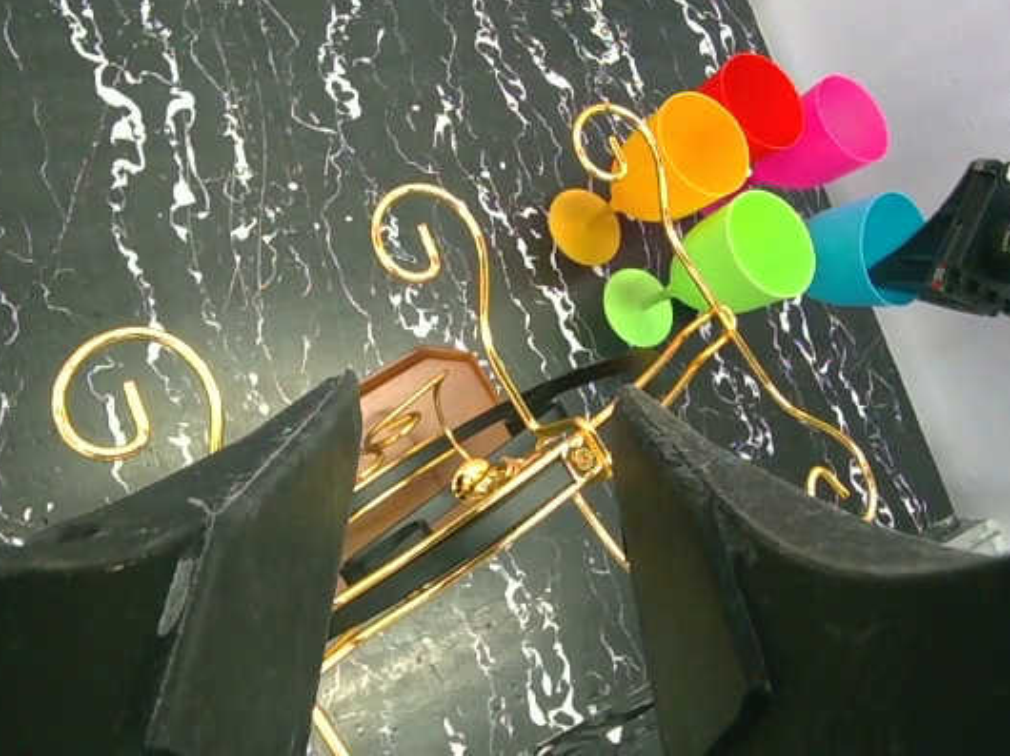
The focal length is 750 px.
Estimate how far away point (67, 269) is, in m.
0.488
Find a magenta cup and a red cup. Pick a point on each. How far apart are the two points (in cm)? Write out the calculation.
Magenta cup: at (845, 138), depth: about 64.3 cm
Red cup: at (753, 88), depth: about 60.8 cm
Gap in the image plane: about 9.8 cm
Depth gap = 64.3 - 60.8 = 3.5 cm
Total distance = sqrt(gap in the image plane^2 + depth gap^2) = sqrt(9.8^2 + 3.5^2) = 10.4 cm
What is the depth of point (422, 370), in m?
0.565
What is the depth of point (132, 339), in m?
0.493
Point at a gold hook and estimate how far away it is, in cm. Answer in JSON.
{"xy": [67, 379], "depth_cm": 45.0}
